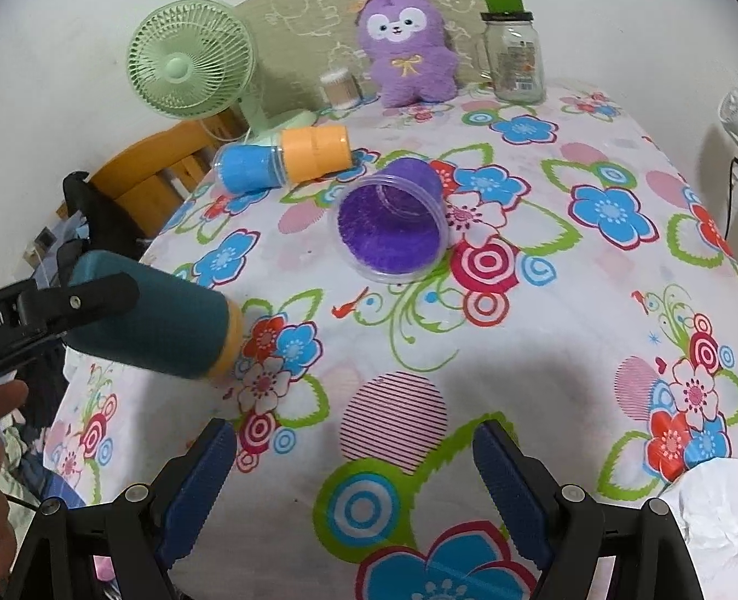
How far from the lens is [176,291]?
0.162 m

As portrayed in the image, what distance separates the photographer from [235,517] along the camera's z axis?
0.512 feet

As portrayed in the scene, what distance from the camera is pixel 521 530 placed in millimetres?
67

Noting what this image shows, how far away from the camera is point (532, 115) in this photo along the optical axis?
0.355 metres

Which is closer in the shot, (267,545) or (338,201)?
(267,545)

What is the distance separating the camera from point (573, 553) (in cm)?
4.6

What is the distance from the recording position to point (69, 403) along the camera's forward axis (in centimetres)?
28.1

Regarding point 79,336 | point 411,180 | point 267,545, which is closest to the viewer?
point 79,336

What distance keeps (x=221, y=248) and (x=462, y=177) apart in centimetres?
26.3

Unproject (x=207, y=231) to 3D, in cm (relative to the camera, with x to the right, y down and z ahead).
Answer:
(-20.6, -9.2, 39.4)

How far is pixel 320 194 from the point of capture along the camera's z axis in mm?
349

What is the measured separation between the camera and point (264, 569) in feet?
0.433

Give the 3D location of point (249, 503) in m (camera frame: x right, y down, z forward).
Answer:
(-0.068, 0.116, 0.160)

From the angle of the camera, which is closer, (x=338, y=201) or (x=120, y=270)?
(x=120, y=270)

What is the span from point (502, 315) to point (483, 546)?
0.129 metres

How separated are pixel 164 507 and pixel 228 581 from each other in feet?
0.438

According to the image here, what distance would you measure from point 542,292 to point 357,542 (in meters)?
0.178
